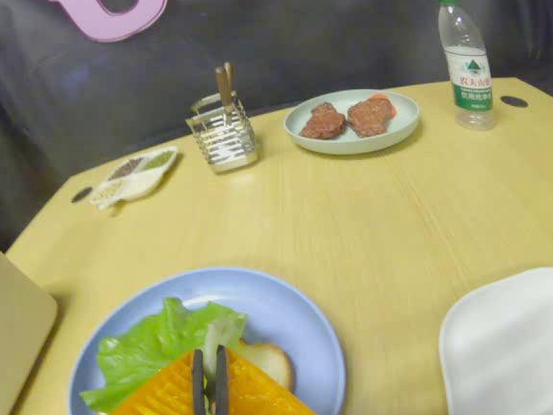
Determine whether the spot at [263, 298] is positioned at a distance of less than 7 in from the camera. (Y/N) N
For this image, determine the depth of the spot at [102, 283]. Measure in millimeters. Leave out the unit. 337
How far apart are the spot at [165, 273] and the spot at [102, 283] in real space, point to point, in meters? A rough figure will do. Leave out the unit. 0.09
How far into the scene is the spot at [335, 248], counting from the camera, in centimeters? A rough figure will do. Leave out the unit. 29
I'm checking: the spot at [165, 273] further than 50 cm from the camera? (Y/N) N
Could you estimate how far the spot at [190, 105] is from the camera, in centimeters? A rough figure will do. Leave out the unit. 78
